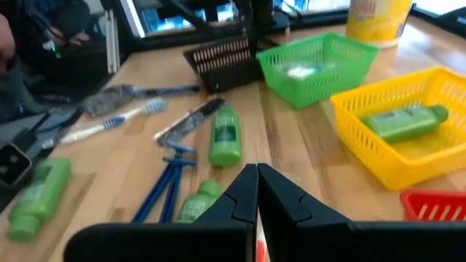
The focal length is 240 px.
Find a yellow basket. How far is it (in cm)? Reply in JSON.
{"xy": [406, 162], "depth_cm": 18.8}
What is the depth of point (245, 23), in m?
0.60
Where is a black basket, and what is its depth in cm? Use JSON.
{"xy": [211, 60], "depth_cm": 46.5}
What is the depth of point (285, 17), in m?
0.60
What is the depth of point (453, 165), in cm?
22.2
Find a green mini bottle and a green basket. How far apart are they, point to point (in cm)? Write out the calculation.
Green mini bottle: at (33, 209), depth ≈ 24.0 cm
Green basket: at (342, 55), depth ≈ 40.1 cm
Gap in the image plane ≈ 43.9 cm
Depth gap = 40.1 − 24.0 = 16.1 cm
Distance = √(gap in the image plane² + depth gap²) = √(43.9² + 16.1²) = 46.8 cm
